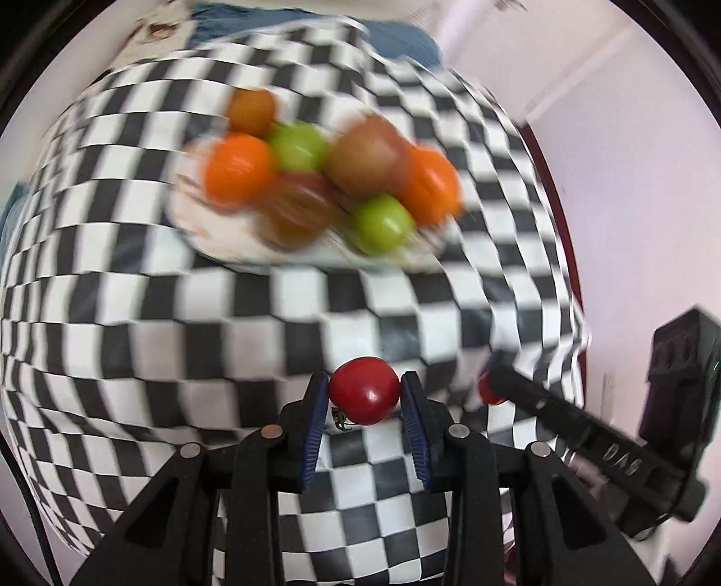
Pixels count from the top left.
1. Trimming the picture strip by strip from its top, does the bright orange at [431, 192] survive longer than the small red tomato at [364, 387]?
No
2. If the bright orange at [431, 192] were perfectly sharp in this shot, would any blur on the small red tomato at [364, 387] come from it being behind the focus or in front of the focus?
In front of the focus
3. Would it be a mistake to say the small red tomato at [364, 387] is farther from the camera than the bright orange at [431, 192]?
Yes
